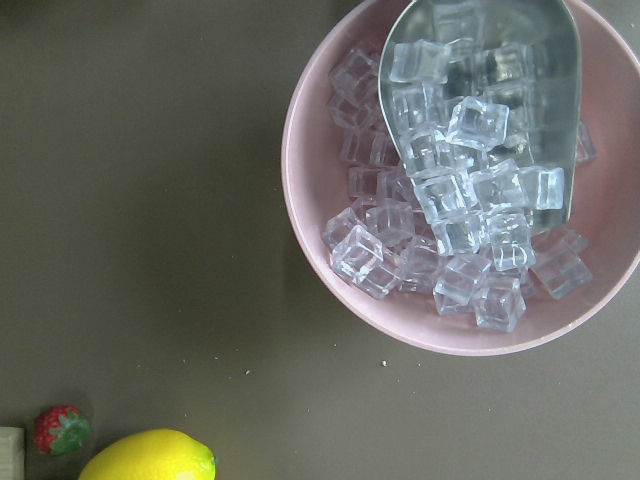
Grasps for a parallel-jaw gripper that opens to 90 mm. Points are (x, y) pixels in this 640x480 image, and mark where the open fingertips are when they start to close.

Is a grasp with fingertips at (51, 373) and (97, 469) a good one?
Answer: Yes

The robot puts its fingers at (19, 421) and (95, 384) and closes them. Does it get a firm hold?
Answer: No

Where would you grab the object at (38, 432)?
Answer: [[44, 392], [94, 452]]

